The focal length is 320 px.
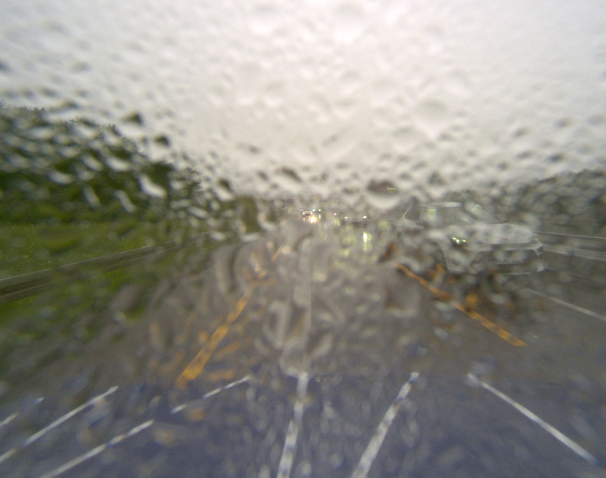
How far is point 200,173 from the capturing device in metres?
54.8

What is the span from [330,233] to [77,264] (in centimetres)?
1274

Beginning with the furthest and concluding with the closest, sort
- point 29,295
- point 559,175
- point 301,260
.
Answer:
point 559,175 > point 301,260 > point 29,295

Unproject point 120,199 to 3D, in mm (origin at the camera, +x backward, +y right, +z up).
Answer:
(-37234, -21157, 4613)

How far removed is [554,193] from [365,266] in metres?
53.5

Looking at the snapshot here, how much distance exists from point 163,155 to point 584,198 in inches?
2358

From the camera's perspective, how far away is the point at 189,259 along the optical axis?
9620 millimetres

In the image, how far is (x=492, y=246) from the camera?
6278 mm

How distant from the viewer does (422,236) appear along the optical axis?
733 centimetres

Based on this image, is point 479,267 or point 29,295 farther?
point 479,267

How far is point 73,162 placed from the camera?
108ft

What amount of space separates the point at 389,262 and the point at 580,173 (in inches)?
2045

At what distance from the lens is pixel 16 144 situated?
27.8 meters

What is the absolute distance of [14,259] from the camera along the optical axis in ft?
31.1

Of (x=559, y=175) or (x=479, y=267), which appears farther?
(x=559, y=175)

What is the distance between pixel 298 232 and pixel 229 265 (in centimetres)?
1159

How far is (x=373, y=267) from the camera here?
8782 millimetres

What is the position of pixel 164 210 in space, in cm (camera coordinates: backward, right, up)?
(-4458, -1920, 405)

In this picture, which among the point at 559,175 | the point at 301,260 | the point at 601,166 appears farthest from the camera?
the point at 559,175

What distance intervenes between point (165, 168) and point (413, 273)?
43725 millimetres

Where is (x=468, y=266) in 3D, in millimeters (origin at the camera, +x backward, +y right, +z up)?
(-6340, 3285, -533)

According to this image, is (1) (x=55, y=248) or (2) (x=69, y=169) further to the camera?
(2) (x=69, y=169)

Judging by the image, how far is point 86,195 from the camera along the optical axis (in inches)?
1400
